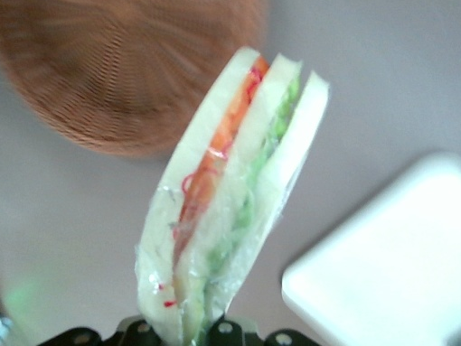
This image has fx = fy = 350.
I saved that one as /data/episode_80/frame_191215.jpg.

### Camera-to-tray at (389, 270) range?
Estimated at 44.3 centimetres.

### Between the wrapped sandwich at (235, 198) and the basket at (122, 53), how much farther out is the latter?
Something like 27.5 centimetres.

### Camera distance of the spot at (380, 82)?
That's 37.4 centimetres.

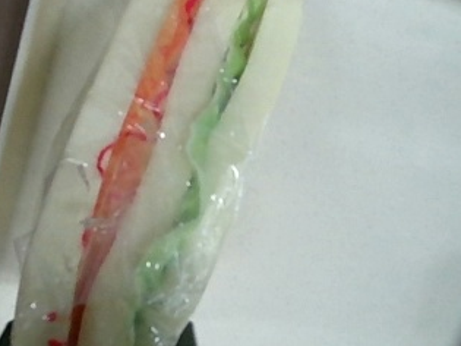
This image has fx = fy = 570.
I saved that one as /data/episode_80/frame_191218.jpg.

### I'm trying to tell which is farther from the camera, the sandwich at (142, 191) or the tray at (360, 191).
The tray is more distant.

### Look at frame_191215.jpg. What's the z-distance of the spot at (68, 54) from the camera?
Close to 40.8 centimetres.

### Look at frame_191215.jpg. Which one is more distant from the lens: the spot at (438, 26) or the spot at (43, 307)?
Probably the spot at (43, 307).

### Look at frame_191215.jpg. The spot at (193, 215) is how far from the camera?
Roughly 12.1 centimetres from the viewpoint.

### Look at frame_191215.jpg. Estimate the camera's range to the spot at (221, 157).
Estimated at 12.5 centimetres.

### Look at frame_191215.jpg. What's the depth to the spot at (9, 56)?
Maybe 38.2 centimetres.

